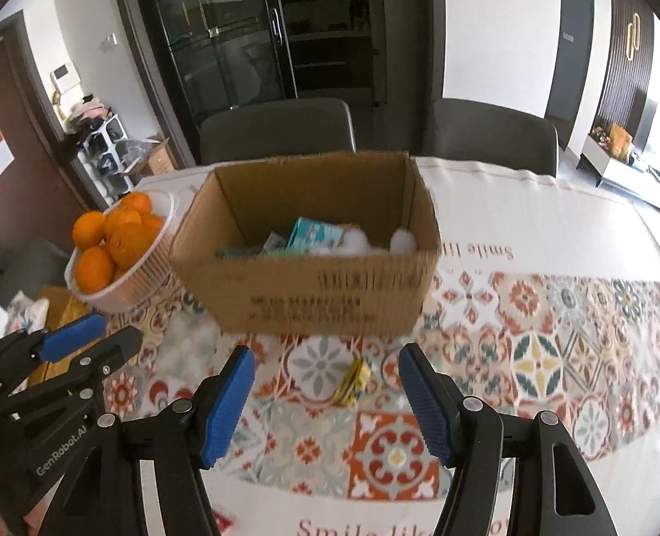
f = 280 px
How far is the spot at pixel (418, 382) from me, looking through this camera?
About 9.0 cm

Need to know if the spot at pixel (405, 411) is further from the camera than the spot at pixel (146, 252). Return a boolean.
False

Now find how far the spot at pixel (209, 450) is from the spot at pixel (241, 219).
About 34.7 cm

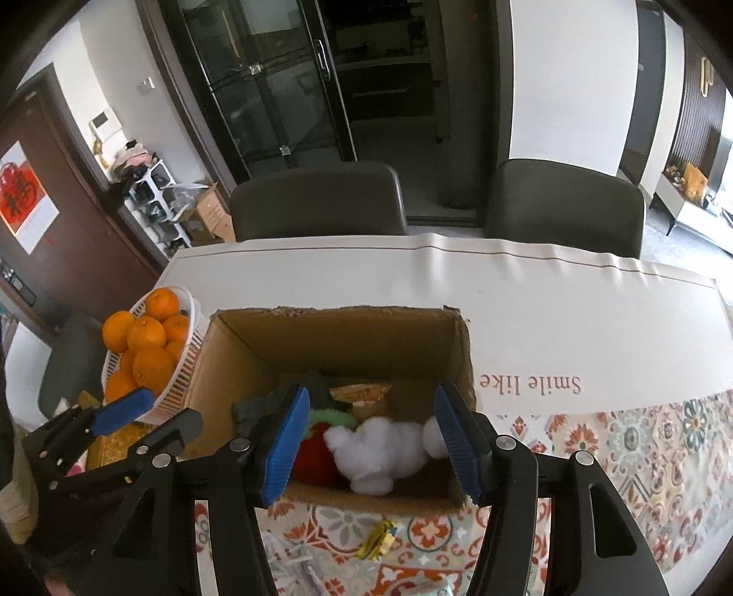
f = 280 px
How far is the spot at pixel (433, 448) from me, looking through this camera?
About 20.7 cm

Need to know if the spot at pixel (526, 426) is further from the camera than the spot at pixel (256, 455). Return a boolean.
True

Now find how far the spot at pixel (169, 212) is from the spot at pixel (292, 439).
About 185.4 cm

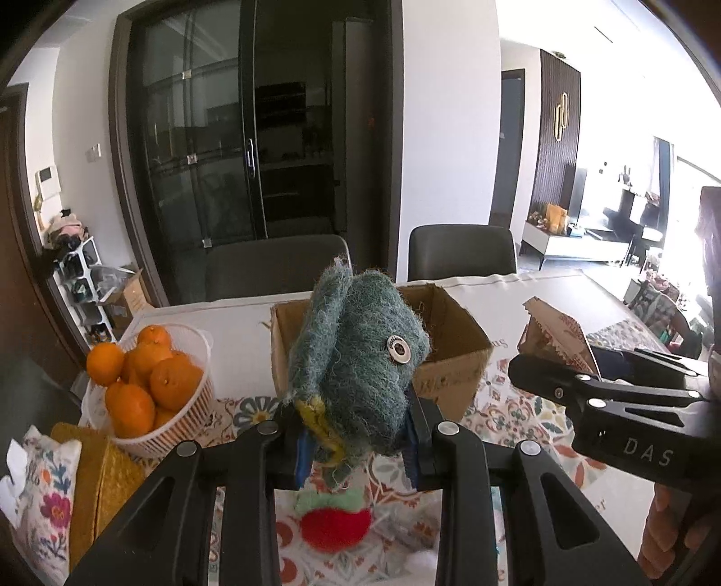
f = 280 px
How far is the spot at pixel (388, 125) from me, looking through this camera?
About 119.4 cm

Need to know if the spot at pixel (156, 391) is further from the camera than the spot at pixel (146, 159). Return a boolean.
False

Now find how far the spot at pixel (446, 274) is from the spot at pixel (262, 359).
About 53.0 cm

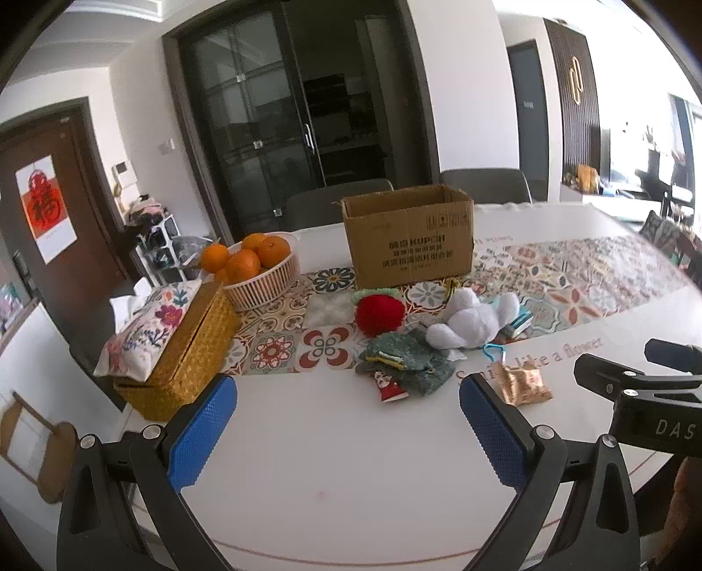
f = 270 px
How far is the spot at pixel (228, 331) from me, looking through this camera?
About 47.4 cm

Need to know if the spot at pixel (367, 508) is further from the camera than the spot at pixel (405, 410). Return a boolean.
False

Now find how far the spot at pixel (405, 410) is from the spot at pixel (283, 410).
About 16.5 cm

